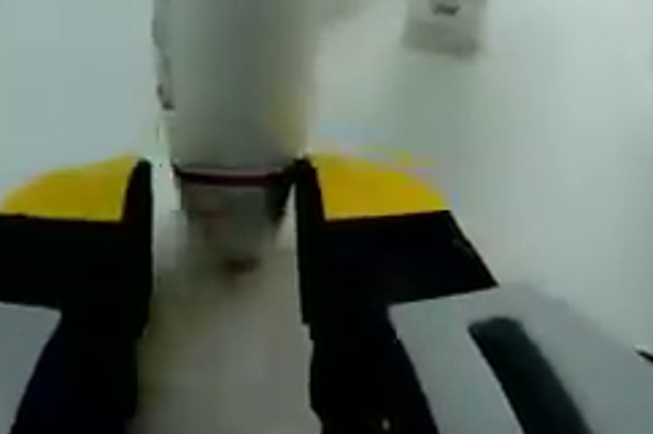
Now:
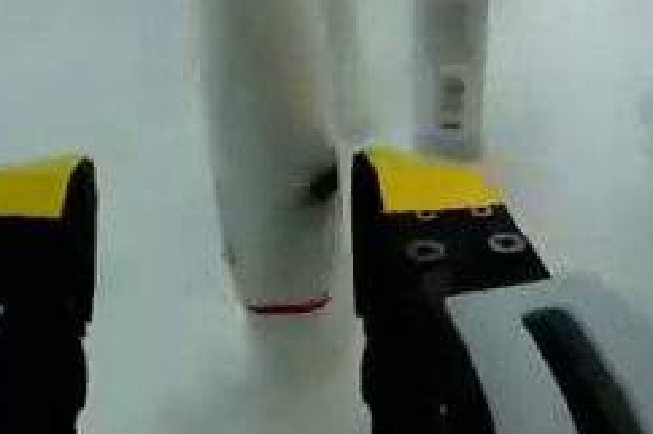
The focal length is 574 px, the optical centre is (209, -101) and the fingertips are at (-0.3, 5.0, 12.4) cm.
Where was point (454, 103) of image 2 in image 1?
out of view
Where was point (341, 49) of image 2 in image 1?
out of view
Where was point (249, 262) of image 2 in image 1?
[189, 119]
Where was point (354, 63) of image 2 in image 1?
out of view
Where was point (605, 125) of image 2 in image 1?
[617, 54]
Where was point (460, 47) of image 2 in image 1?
out of view
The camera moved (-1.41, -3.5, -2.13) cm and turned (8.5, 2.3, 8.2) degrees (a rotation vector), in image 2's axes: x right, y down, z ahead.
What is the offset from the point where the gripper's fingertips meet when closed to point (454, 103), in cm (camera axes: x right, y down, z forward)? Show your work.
Same point in image 1: out of view, so can't triangulate
Estimated depth ≈ 19.8 cm
Right of the camera ≈ 9.5 cm
Down from the camera ≈ 7.9 cm
Offset = (right, down, depth) − fingertips = (9.5, 7.9, 19.8) − (-0.3, 5.0, 12.4) = (9.8, 2.9, 7.4) cm
Would closing now pinch that exact spot? no
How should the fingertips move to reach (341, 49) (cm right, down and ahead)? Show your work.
Same point in image 1: out of view, so can't triangulate
Estimated depth ≈ 22.5 cm
Right of the camera ≈ 5.4 cm
Down from the camera ≈ 6.2 cm
Offset = (right, down, depth) − fingertips = (5.4, 6.2, 22.5) − (-0.3, 5.0, 12.4) = (5.7, 1.2, 10.1) cm
Would closing now pinch that exact spot? no
